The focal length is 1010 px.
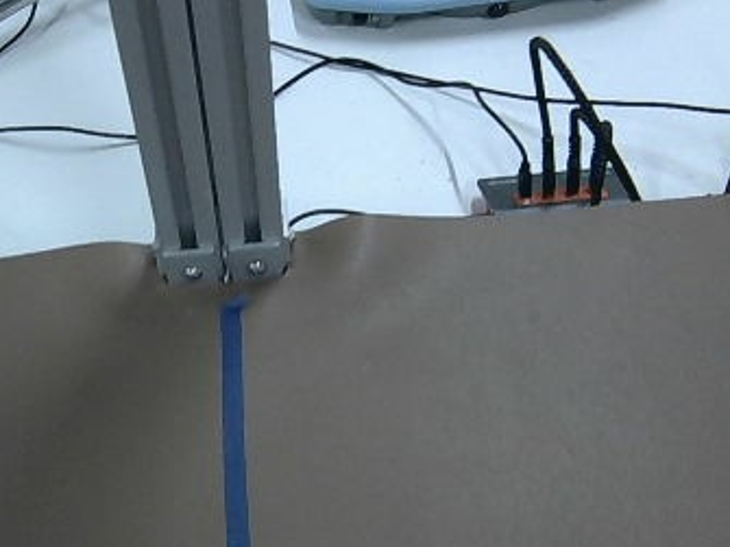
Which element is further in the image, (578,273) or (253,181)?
(578,273)

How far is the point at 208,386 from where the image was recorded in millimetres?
483

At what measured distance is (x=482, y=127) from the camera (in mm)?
780

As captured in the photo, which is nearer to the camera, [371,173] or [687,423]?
[687,423]

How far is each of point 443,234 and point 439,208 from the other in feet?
0.58

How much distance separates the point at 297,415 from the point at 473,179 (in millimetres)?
325

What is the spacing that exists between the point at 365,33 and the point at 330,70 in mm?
59

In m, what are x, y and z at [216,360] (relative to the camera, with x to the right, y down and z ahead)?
(-0.073, 0.043, 0.494)

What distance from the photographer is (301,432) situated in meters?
0.47

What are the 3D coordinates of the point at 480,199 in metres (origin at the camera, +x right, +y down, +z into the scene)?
(0.082, -0.054, 0.738)

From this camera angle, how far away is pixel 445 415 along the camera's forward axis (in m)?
0.48

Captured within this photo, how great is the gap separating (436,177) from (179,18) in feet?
1.16

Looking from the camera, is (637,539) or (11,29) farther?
(11,29)

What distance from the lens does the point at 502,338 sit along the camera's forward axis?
513 millimetres

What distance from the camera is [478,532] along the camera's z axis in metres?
0.44

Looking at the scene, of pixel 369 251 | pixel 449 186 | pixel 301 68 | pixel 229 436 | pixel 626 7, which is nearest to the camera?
pixel 229 436

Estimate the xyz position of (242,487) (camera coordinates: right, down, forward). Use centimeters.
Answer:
(-5.5, 9.6, 44.7)

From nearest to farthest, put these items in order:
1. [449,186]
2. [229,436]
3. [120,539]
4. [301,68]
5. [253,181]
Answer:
[120,539] → [229,436] → [253,181] → [449,186] → [301,68]

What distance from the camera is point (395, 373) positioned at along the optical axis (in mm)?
494

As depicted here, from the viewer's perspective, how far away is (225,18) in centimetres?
43.0

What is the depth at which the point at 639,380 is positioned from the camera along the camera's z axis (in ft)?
1.64

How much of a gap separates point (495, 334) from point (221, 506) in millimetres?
166

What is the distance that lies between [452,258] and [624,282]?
9.0 cm
